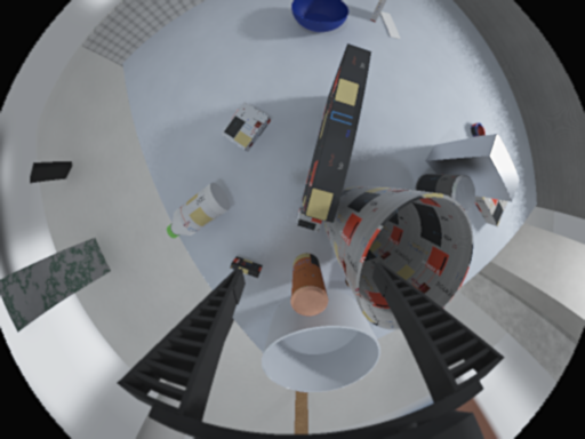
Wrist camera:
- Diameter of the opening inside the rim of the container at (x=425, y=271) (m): 0.127
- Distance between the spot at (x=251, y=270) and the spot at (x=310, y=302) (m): 0.142
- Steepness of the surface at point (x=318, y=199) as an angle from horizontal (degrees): 0
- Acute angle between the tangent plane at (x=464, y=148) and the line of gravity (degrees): 0
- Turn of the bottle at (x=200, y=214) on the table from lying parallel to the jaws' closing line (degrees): 28
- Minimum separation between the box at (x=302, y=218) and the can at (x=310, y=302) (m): 0.059
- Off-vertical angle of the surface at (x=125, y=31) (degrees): 0
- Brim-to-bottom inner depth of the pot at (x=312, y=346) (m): 0.119
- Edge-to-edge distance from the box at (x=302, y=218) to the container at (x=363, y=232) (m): 0.009
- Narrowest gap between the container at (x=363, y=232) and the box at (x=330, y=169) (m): 0.014
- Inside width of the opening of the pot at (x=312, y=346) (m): 0.225
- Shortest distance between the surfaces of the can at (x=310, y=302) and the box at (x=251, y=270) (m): 0.062
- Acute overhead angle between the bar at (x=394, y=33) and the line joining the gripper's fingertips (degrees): 88
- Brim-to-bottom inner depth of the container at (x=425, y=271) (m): 0.227
